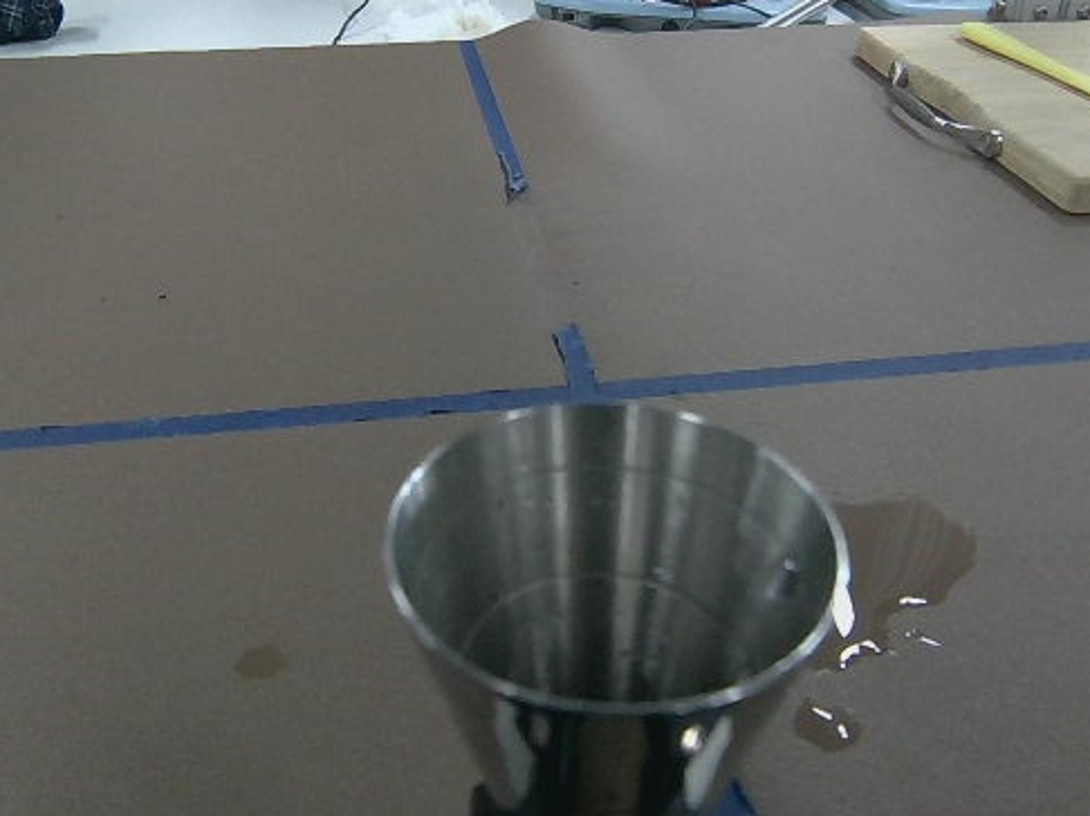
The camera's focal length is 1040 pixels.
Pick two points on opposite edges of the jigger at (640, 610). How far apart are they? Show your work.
Actual size ≈ 5.1 cm
Opposite edges: (400, 610), (830, 610)
Size in the image = 830 - 400 = 430 px
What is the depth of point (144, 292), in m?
0.394
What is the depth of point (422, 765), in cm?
21.8
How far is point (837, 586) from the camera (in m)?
0.119
